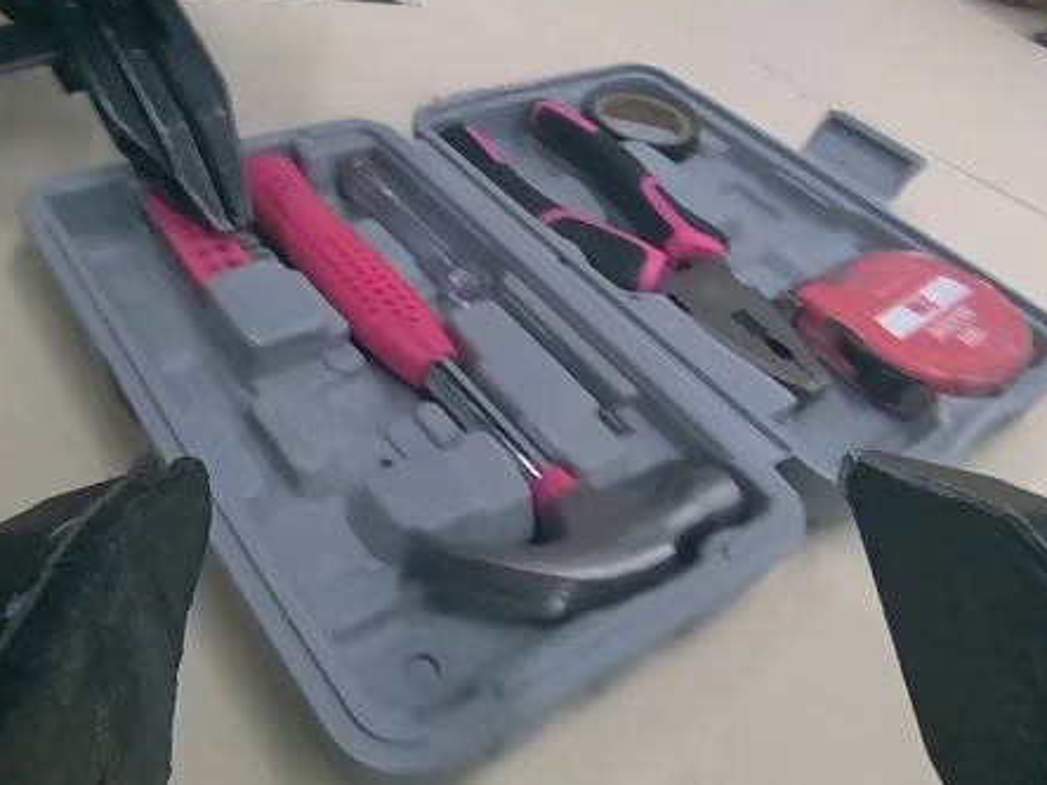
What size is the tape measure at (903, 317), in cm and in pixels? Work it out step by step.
True size ~ 5.6 cm
Edge pixels: (847, 266), (988, 395)
Size in pixels = sqrt((988 - 847)**2 + (395 - 266)**2) = 191 px
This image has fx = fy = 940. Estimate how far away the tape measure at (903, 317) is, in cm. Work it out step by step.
Distance from the camera = focal length * true size / size in pixels = 940 * 5.6 / 191 = 27.6 cm
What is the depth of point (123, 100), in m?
0.256
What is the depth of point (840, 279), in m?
0.285
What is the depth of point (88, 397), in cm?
23.1
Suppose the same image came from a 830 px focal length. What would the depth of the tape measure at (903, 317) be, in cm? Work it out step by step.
Distance from the camera = focal length * true size / size in pixels = 830 * 5.6 / 191 = 24.3 cm
